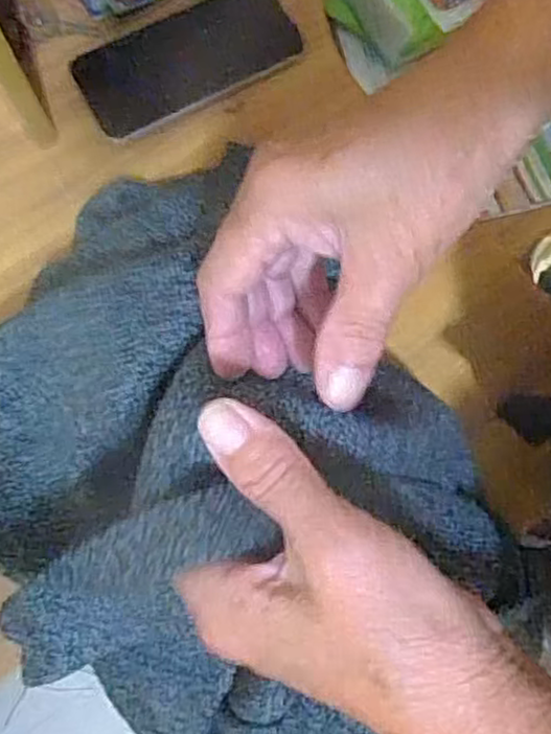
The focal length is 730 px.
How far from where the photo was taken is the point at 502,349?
469 mm

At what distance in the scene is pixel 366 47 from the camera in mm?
602

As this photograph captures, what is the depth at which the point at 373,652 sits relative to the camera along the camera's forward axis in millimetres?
213

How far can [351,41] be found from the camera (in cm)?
60.2

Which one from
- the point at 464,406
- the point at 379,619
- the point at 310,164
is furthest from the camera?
the point at 464,406

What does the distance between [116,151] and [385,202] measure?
1.036 ft

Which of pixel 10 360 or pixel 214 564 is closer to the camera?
pixel 214 564

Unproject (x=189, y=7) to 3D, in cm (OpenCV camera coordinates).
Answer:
(-6.3, -26.5, 51.2)

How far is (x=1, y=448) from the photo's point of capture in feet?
1.176

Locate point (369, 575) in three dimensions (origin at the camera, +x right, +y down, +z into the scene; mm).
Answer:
(26, 58, 215)

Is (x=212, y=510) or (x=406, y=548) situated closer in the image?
(x=406, y=548)

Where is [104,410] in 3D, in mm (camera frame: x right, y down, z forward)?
(-73, 18, 311)

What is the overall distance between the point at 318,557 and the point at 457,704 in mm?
53

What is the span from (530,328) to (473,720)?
304 millimetres

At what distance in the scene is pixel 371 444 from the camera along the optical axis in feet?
0.969

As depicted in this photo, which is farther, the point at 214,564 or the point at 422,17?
the point at 422,17

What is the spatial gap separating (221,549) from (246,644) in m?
0.029

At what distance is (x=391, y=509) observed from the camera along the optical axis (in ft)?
0.983

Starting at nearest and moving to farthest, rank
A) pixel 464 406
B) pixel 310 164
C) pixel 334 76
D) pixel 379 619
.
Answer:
pixel 379 619 < pixel 310 164 < pixel 464 406 < pixel 334 76

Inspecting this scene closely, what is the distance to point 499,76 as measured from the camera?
9.07 inches

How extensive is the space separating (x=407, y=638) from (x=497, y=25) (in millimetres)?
196

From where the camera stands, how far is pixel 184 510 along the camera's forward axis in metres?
0.245

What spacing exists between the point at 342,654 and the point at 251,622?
28 mm
